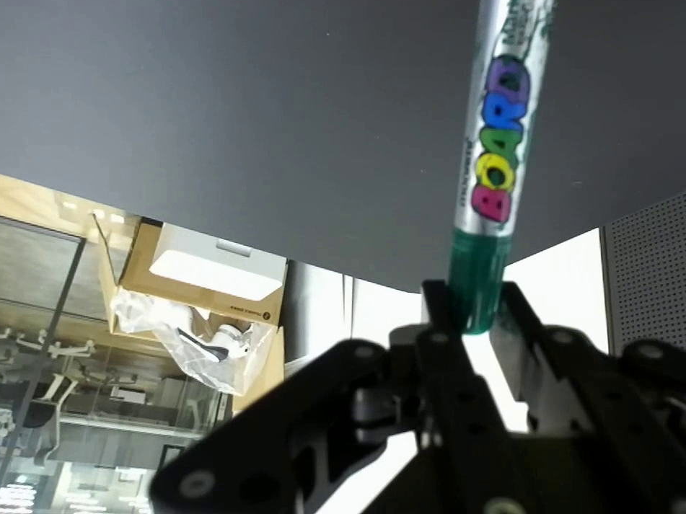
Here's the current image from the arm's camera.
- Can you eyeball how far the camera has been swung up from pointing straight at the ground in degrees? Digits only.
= 67
